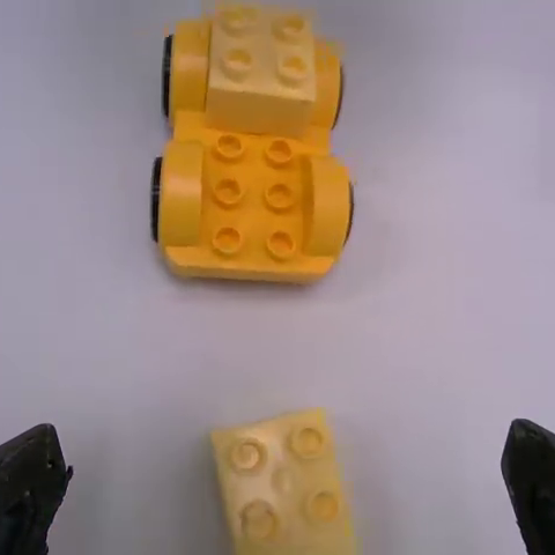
Q: Cutting away the image from the top down, is the black wheel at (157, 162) gone before the yellow block at (278, 468)?
A: Yes.
Q: Moving your eyes downward from the top of the picture, which do you hit first: the yellow block at (278, 468) or the black wheel?
A: The black wheel.
Q: If this photo were mirrored left to right, would the black wheel end up on the left half?
A: No.
Q: From the camera's view, the space between the black wheel and the yellow block at (278, 468) lies on which side of the yellow block at (278, 468), left or right?
A: Left.
